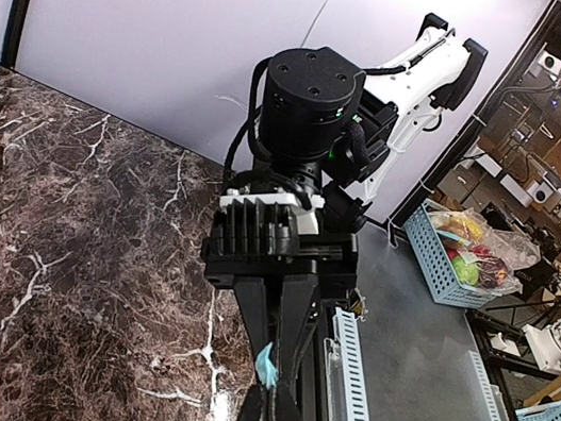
> What distance is point (349, 141) from the camera at, in cm?
28.2 cm.
> Please compute the straight-line distance between point (217, 306) and point (447, 265). Give it in cm.
53.6 cm.
> I want to know how far point (141, 128) is from point (191, 62). Give it in cm.
16.6 cm.
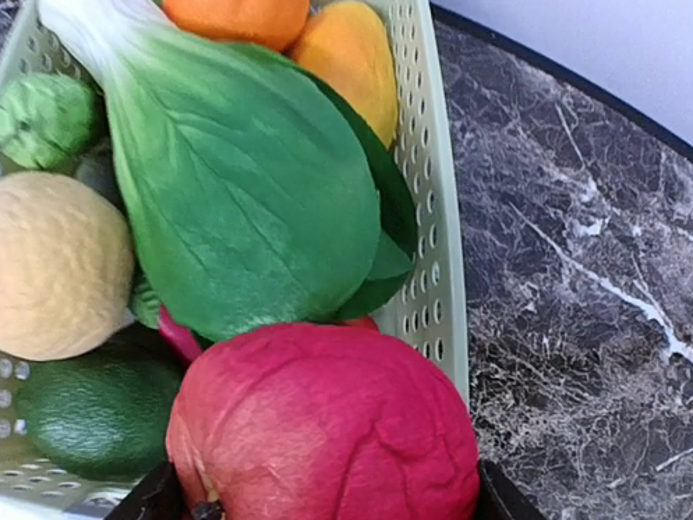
> What distance is point (423, 18) from the camera at, in cm?
19.8 cm.
> Please compute the straight-line distance between point (258, 519) and point (423, 18). Give it in cm.
20.6 cm.
> I want to know how far point (343, 413) is from point (466, 516). Give it in cm.
3.4 cm.
